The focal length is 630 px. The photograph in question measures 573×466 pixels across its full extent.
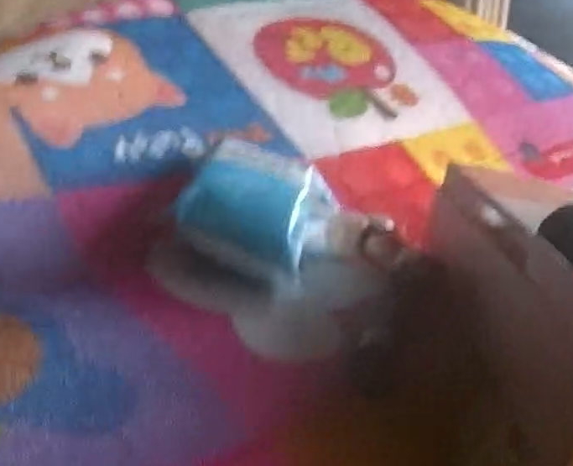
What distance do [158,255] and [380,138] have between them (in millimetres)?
238

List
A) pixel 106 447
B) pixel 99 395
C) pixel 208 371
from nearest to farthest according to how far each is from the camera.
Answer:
pixel 106 447, pixel 99 395, pixel 208 371

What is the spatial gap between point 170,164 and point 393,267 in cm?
15.1

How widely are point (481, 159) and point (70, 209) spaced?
0.35 m

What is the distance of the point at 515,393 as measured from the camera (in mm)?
242

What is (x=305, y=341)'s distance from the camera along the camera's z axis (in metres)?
0.27

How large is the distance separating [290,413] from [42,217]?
0.564 feet

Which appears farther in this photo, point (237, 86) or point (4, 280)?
point (237, 86)

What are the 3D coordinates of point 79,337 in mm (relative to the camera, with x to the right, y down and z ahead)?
(-84, 41, 243)

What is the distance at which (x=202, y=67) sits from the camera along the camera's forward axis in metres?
0.48

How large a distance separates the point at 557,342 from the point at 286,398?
10.6 centimetres

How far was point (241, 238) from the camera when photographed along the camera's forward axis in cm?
30.1

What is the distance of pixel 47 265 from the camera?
287 millimetres

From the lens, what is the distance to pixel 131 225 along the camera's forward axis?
0.33 m

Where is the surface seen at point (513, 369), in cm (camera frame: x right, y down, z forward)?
(9.6, 5.5, 24.9)

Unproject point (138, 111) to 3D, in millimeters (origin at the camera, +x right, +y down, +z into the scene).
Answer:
(-97, -84, 409)

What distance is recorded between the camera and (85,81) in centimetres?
41.2

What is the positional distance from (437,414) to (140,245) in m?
0.17

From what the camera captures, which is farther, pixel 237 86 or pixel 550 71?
pixel 550 71

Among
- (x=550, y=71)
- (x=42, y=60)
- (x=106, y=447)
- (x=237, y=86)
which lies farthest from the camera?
(x=550, y=71)

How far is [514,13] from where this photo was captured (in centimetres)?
114.5

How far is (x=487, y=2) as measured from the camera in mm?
1045

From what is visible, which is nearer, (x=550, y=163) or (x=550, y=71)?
(x=550, y=163)
